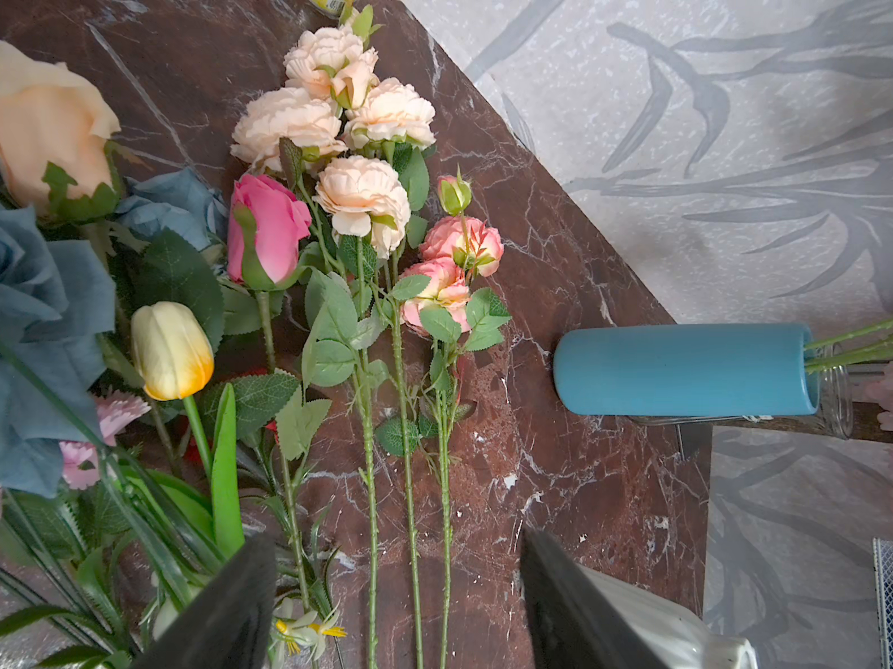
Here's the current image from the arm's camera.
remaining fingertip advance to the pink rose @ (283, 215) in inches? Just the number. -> 5.9
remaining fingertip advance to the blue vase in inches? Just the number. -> 10.2
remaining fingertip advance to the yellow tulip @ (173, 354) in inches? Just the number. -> 3.5
